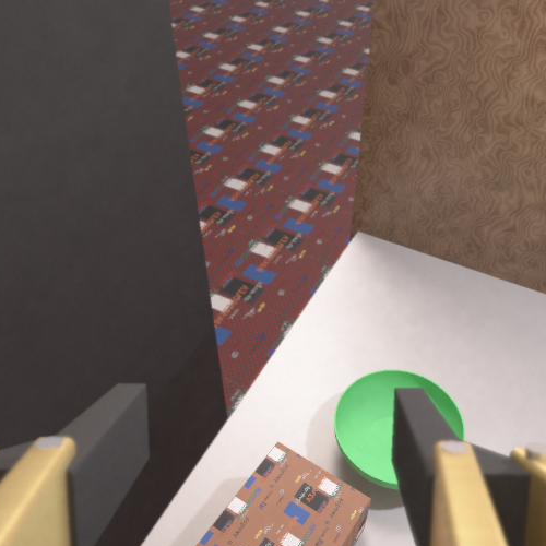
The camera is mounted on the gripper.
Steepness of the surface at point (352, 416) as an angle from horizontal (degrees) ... 36
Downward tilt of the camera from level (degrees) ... 44
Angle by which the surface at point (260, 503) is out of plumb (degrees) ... 90
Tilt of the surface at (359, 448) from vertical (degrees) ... 64
